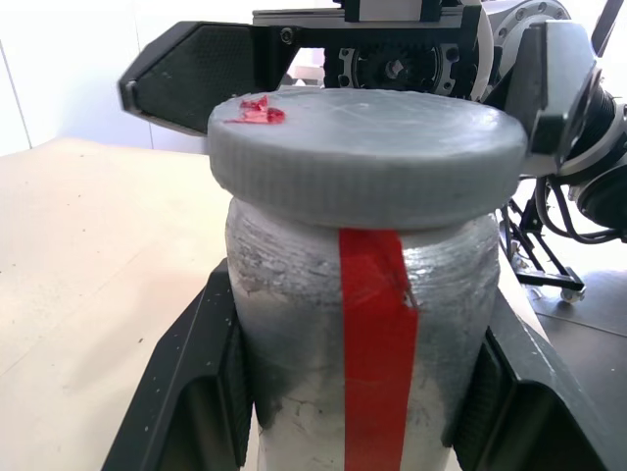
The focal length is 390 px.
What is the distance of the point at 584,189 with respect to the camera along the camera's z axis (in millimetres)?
265

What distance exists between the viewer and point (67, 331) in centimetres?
28.9

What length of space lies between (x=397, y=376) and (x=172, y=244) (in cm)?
38.1

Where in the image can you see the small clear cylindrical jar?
[366, 334]

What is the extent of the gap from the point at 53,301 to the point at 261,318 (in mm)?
333

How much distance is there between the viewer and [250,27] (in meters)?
0.107

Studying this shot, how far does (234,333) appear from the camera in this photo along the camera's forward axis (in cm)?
6.4

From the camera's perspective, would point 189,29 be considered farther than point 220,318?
Yes

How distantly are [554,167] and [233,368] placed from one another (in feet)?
0.223

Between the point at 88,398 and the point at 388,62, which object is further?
the point at 88,398

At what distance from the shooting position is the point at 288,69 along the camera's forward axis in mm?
118

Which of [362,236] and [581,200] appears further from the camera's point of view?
[581,200]

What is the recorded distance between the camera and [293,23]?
11.5 centimetres

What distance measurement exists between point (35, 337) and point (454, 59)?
324 millimetres

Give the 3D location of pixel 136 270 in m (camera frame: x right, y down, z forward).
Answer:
(-0.166, 0.032, 0.362)

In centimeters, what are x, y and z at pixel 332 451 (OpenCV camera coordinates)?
(0.3, 3.7, 6.6)

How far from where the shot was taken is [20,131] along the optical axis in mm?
652

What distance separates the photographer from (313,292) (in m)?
0.055
